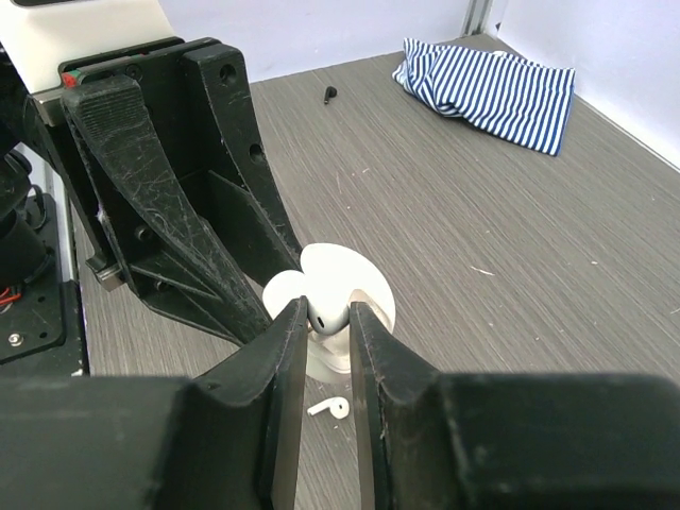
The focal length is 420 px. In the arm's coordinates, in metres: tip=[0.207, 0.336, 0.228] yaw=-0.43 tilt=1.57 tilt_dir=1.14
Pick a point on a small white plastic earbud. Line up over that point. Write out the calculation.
Small white plastic earbud: pixel (338, 406)
Where the gripper would land: (327, 317)
Error right in the picture ≈ 0.015 m
Error up in the picture ≈ 0.042 m (measured parallel to the ground, though from here the point appears below the landing spot)
Picture right, in the arm's axes = (cos(yaw), sin(yaw)) = (cos(-0.43), sin(-0.43)) = (0.909, -0.417)
Picture up, in the arm's axes = (-sin(yaw), cos(yaw)) = (0.417, 0.909)
Move = error right × picture right + error up × picture up = 0.015 × (0.909, -0.417) + 0.042 × (0.417, 0.909) = (0.031, 0.032) m
Goal = tip + move = (0.207, 0.336) + (0.031, 0.032) = (0.238, 0.368) m
Distance to move = √(0.031² + 0.032²) = 0.045 m
Lined up before the move (within 0.02 m)? 0.045 ≥ 0.02, so no
